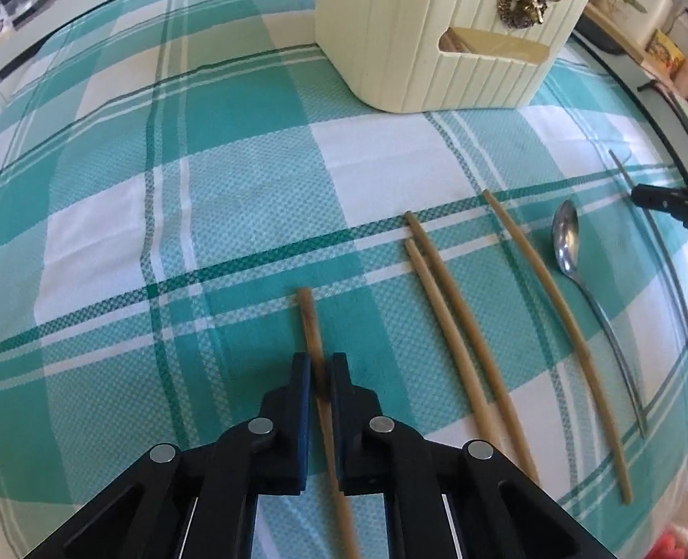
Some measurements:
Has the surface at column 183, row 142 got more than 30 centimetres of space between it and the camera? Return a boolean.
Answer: False
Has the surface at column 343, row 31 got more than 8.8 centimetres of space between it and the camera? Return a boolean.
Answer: True
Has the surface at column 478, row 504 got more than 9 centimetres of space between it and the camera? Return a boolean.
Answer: False
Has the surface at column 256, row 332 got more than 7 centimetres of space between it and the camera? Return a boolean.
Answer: True
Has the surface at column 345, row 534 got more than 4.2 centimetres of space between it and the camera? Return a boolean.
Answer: True
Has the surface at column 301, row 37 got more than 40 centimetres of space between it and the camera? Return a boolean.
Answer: False
